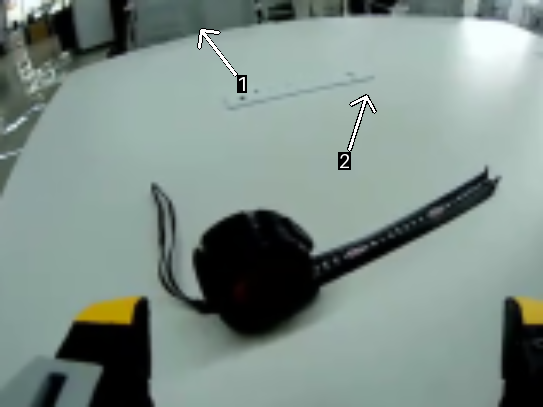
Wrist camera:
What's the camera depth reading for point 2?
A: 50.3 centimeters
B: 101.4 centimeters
A

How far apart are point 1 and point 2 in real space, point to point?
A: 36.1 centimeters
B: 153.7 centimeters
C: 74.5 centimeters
C

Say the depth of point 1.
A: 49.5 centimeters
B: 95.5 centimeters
B

